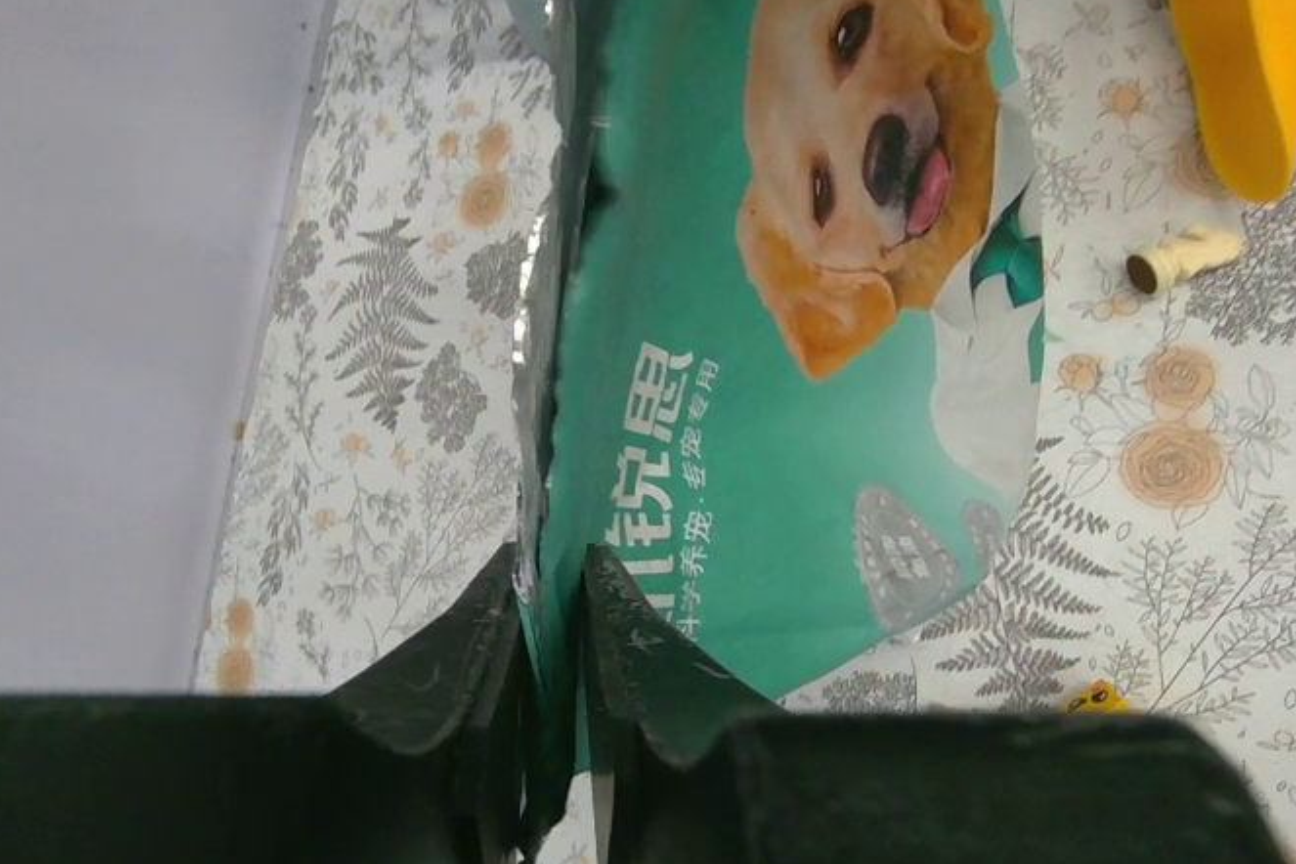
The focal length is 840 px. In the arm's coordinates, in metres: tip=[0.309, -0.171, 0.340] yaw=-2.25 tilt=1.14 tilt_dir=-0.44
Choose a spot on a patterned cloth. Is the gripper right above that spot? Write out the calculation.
Patterned cloth: at (1189, 585)
Spot straight below the gripper: (855, 608)
Offset right in the picture ≈ 0.145 m
Offset up in the picture ≈ 0.008 m
Picture right, in the arm's axes = (cos(yaw), sin(yaw)) = (cos(-2.25), sin(-2.25)) = (-0.628, -0.778)
Picture up, in the arm's axes = (-sin(yaw), cos(yaw)) = (0.778, -0.628)
Move = offset right × picture right + offset up × picture up = 0.145 × (-0.628, -0.778) + 0.008 × (0.778, -0.628) = (-0.085, -0.118) m
New position = tip + move = (0.309, -0.171) + (-0.085, -0.118) = (0.224, -0.289) m
Distance to move = √((-0.085)² + (-0.118)²) = 0.145 m
Lined up (within 0.02 m)? 0.145 ≥ 0.02, so no
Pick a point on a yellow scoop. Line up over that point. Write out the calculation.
Yellow scoop: at (1252, 24)
Spot straight below the gripper: (855, 608)
Offset right in the picture ≈ 0.183 m
Offset up in the picture ≈ 0.231 m
Picture right, in the arm's axes = (cos(yaw), sin(yaw)) = (cos(-2.25), sin(-2.25)) = (-0.628, -0.778)
Picture up, in the arm's axes = (-sin(yaw), cos(yaw)) = (0.778, -0.628)
Move = offset right × picture right + offset up × picture up = 0.183 × (-0.628, -0.778) + 0.231 × (0.778, -0.628) = (0.065, -0.287) m
New position = tip + move = (0.309, -0.171) + (0.065, -0.287) = (0.374, -0.458) m
Distance to move = √(0.065² + (-0.287)²) = 0.294 m
Lined up before the move (within 0.02 m)? 0.294 ≥ 0.02, so no
